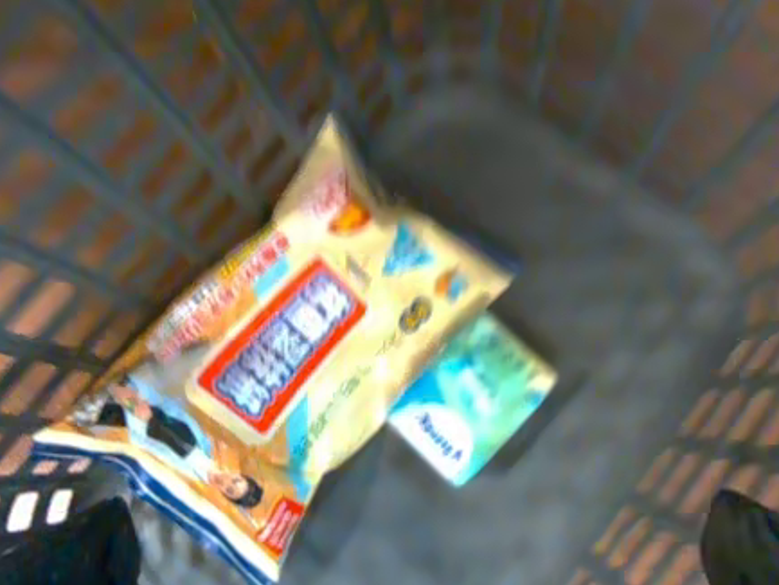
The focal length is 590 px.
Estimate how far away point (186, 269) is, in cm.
28.2
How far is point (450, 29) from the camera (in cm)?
31.3
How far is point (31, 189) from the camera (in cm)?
20.4
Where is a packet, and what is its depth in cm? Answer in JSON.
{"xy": [245, 396], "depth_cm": 28.2}
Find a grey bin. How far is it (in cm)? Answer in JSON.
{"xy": [720, 153], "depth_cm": 25.8}
